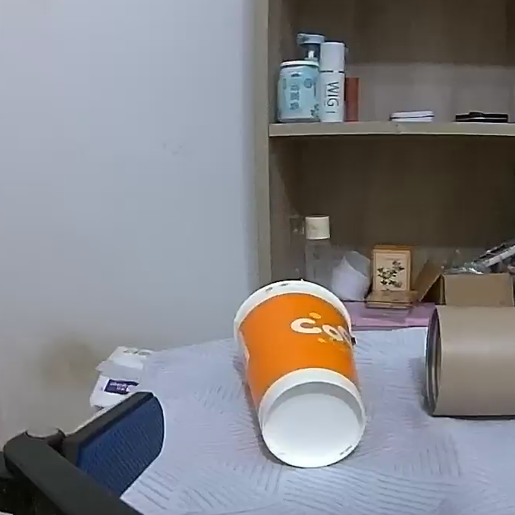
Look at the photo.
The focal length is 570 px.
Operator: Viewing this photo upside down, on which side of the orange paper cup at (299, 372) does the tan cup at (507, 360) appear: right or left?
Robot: left
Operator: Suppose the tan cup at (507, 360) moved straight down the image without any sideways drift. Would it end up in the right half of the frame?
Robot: yes
